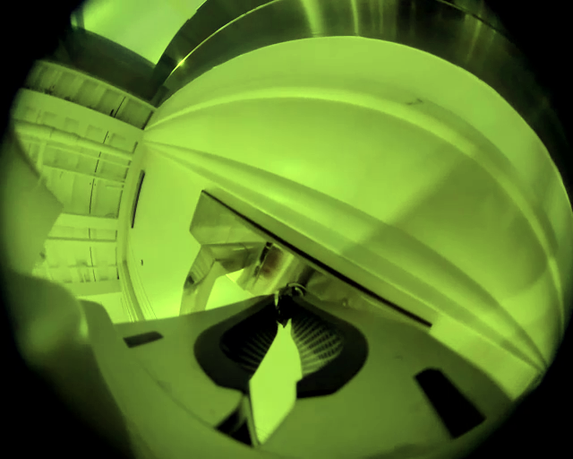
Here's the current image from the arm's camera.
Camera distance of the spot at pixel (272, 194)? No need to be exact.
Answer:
Approximately 11 cm.
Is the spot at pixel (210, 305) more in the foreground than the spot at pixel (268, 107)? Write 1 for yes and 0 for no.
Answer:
0
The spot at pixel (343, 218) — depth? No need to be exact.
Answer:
Approximately 8 cm.
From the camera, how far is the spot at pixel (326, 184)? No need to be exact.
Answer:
Approximately 8 cm.
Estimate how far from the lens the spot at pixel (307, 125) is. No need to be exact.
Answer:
Approximately 8 cm.
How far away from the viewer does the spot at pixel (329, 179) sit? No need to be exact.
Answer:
Approximately 8 cm.
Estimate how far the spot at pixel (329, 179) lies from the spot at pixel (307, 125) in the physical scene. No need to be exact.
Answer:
Approximately 4 cm.
